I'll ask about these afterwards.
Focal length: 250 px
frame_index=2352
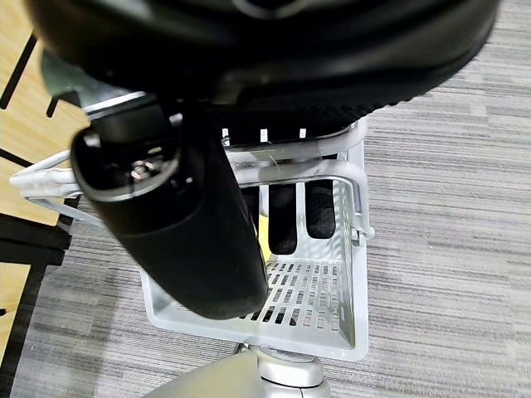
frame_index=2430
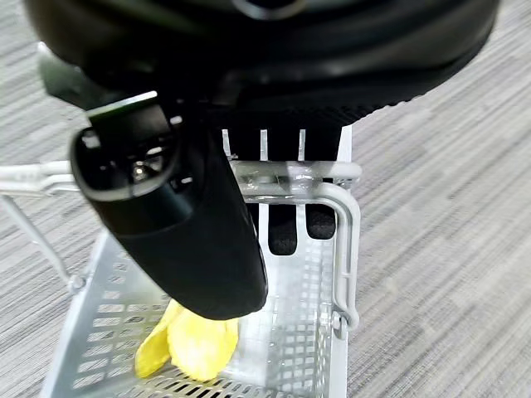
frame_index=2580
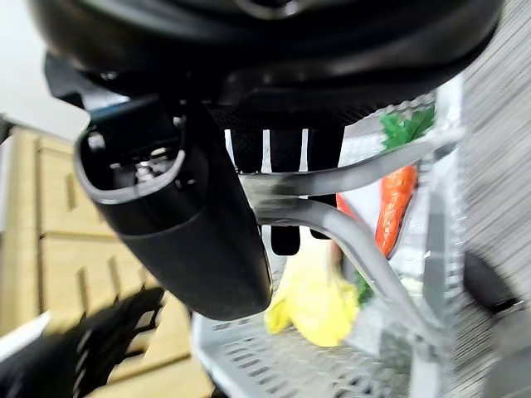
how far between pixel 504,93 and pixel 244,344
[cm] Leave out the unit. 74.5
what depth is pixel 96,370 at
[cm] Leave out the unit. 20.3
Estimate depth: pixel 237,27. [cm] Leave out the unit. 3.9
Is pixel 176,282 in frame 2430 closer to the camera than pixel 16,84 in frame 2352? Yes.
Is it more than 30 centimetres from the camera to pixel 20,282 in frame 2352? Yes.
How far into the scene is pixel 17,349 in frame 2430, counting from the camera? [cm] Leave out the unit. 56.4
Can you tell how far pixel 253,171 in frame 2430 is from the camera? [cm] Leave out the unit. 11.2
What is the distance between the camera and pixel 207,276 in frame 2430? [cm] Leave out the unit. 6.9
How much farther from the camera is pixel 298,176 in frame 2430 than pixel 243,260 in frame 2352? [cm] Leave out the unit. 4.1
